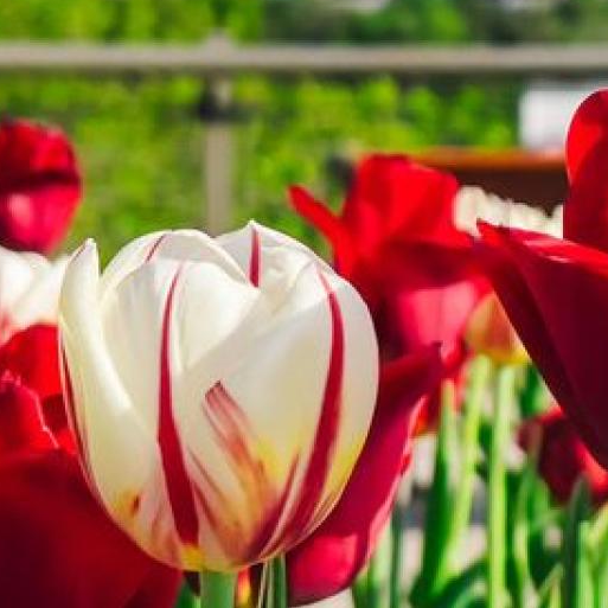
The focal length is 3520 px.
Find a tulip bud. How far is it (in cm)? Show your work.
Position in the image: (217, 391)
Edges: (183, 231), (253, 563)
Apparent size = sqrt((253 - 183)^2 + (563 - 231)^2) = 339 px
Real size ≈ 6.1 cm
Distance from the camera = focal length * real size / apparent size = 3520 * 6.1 / 339 = 63.3 cm
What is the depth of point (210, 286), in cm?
62.7
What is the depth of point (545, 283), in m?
0.645
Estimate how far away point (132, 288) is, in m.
0.632
